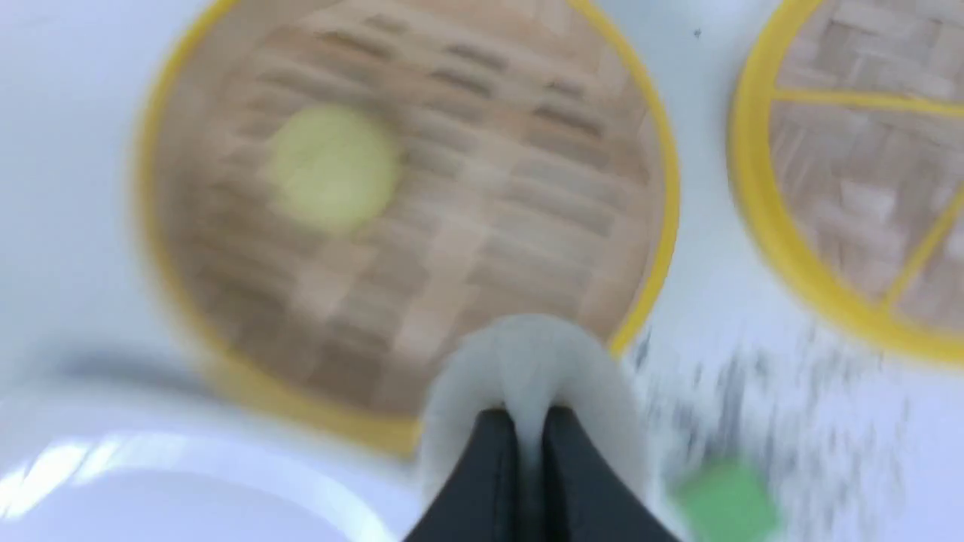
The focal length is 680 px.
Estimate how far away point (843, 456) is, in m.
0.324
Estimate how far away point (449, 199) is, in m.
0.323
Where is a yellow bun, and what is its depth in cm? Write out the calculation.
Position in the image: (336, 153)
Edges: (272, 144), (393, 191)
Size in the image = √((393 − 272)² + (191 − 144)²) = 130 px
Real size ≈ 6.3 cm
Distance from the camera = focal length × real size ÷ size in the image = 680 × 6.3 ÷ 130 = 33.0 cm
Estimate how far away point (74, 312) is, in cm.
35.3
